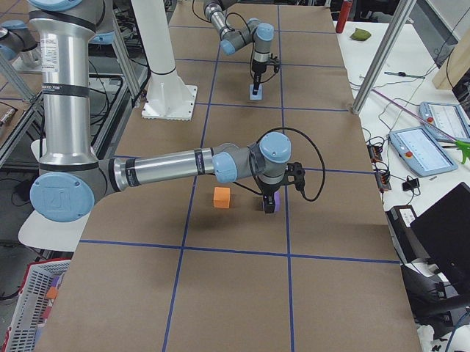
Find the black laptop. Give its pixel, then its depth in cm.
(443, 229), 86.5 cm
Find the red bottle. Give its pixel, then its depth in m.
(344, 15), 1.986 m
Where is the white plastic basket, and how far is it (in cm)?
(26, 321), 149.1 cm
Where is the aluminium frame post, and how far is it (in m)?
(402, 17), 1.021 m
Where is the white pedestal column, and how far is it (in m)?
(167, 96), 1.364 m
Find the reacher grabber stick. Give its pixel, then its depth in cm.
(465, 147), 133.1 cm
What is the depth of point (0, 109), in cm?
148.5
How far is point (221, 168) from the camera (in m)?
0.64
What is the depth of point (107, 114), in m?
2.45
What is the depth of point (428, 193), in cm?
127.2
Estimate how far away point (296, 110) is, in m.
1.46
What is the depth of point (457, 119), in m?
1.54
